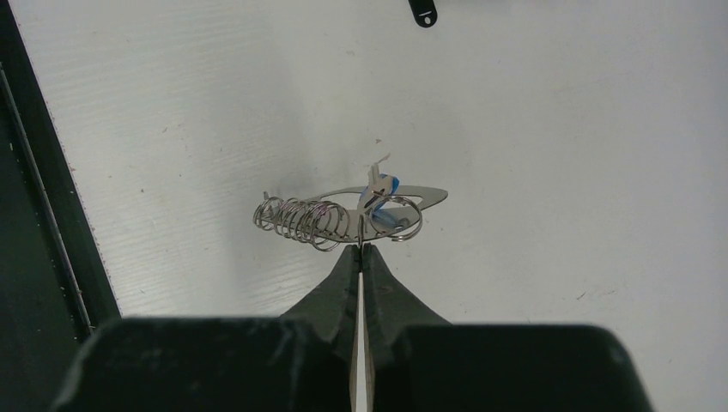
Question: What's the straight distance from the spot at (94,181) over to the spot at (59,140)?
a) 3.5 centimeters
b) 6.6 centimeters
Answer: a)

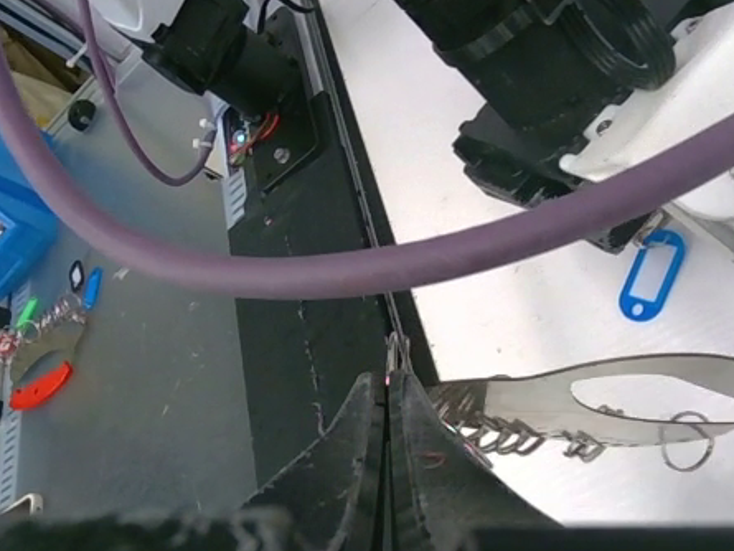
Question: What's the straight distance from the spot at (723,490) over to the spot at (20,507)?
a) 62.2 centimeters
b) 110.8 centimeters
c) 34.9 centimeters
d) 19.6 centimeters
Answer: a)

